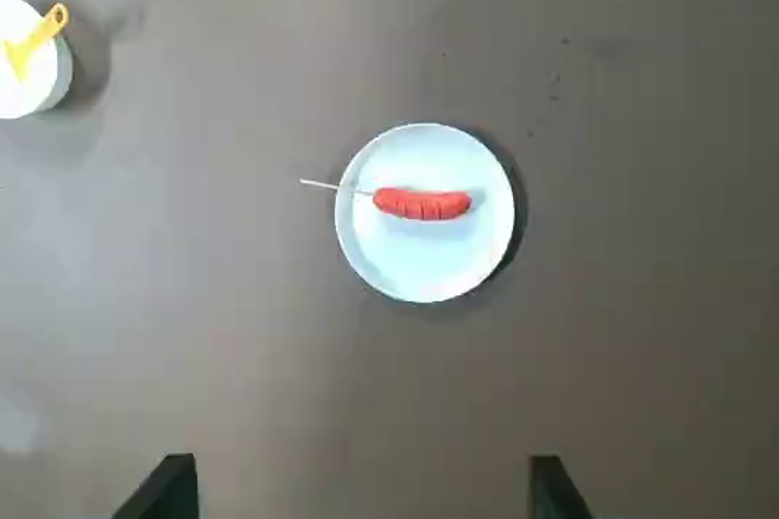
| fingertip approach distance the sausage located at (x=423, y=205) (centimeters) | 42.4 |
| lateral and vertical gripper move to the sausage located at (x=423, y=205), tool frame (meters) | right by 0.032 / up by 0.064 |
